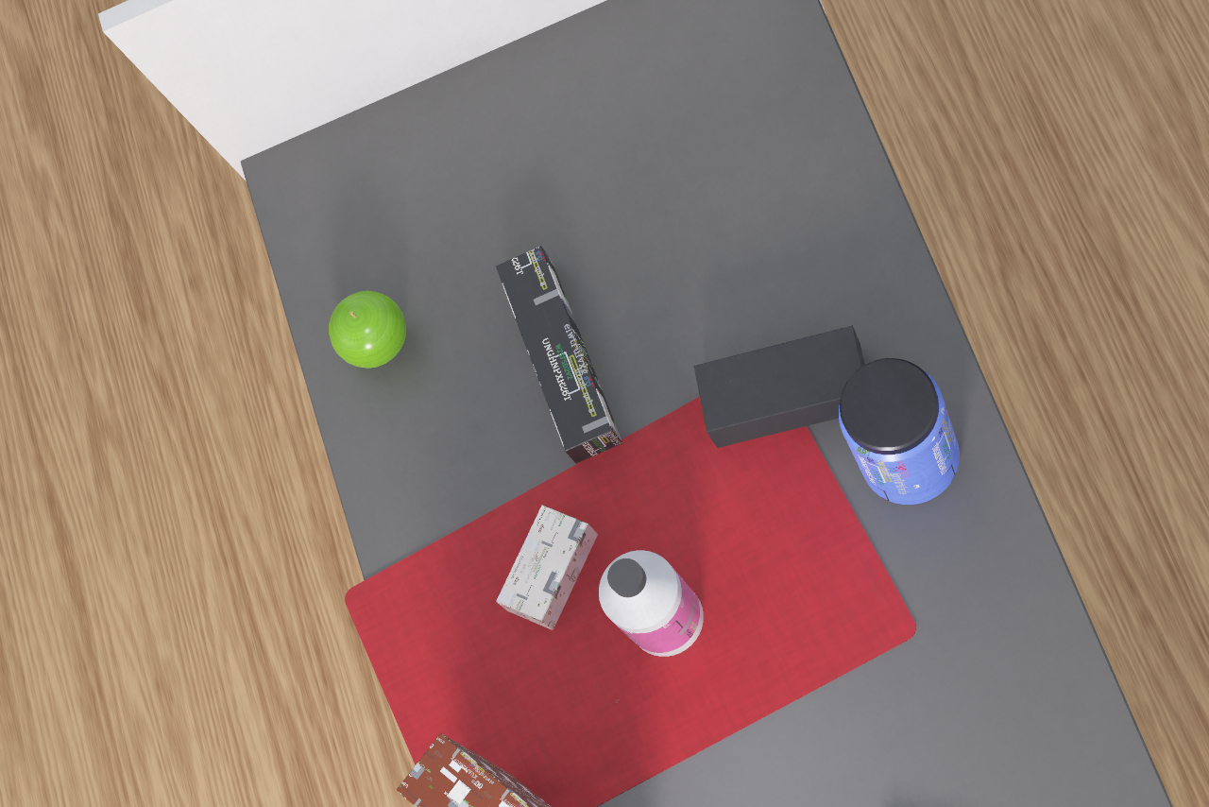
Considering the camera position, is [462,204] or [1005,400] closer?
[462,204]

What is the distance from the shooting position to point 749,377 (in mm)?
1929

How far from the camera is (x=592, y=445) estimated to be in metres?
1.971

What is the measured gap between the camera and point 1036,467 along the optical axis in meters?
2.798

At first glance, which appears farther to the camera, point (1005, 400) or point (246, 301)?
point (246, 301)

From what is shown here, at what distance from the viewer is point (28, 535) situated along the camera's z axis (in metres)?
3.140

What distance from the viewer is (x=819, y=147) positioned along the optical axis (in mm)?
2040

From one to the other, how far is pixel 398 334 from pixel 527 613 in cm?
30.5

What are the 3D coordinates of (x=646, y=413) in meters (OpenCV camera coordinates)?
(0.038, 0.009, 1.996)

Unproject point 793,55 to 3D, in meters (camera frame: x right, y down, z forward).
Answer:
(0.181, -0.332, 2.079)

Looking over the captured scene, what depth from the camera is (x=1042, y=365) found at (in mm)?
2841

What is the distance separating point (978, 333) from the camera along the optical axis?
2877 mm

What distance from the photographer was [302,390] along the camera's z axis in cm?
310.4

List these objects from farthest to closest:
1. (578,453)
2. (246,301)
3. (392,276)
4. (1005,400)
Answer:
1. (246,301)
2. (1005,400)
3. (392,276)
4. (578,453)

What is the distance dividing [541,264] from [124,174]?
1456 mm

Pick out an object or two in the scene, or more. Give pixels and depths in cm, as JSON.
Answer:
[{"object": "bottle", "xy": [651, 603], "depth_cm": 180.8}]

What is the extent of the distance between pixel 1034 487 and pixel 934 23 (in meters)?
0.691

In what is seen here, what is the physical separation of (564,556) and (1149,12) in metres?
1.456
